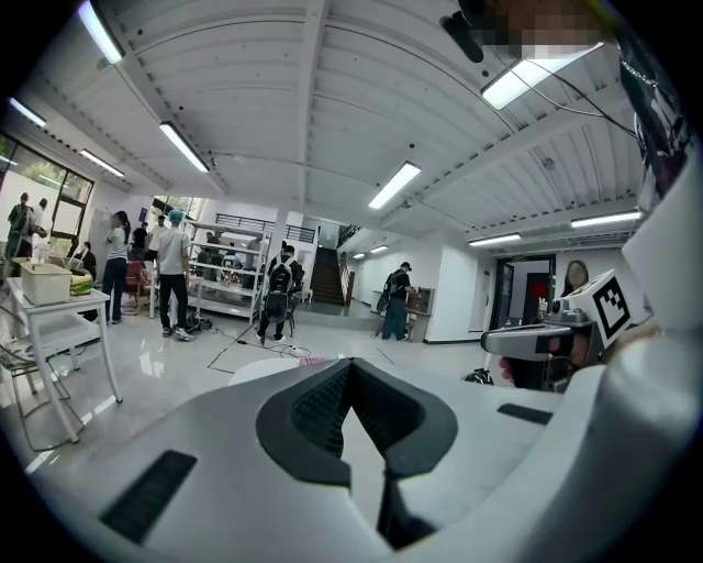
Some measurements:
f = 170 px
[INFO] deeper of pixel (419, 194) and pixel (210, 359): pixel (419, 194)
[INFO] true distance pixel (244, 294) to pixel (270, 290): 1.08 metres
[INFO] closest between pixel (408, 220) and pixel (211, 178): pixel (211, 178)
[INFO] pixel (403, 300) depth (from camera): 3.35 metres
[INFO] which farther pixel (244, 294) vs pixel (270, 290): pixel (244, 294)
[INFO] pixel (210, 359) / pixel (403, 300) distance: 3.36 metres
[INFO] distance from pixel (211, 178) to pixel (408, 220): 4.45 metres
